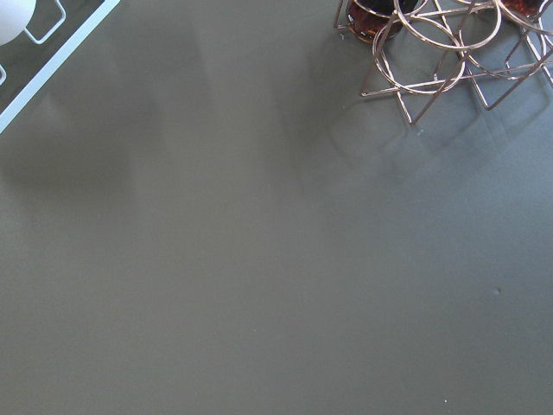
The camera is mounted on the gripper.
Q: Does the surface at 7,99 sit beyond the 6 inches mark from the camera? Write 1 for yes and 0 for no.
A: 1
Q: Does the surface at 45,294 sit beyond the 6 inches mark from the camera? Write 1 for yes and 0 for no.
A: 1
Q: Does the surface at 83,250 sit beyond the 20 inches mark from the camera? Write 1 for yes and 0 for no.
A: 0
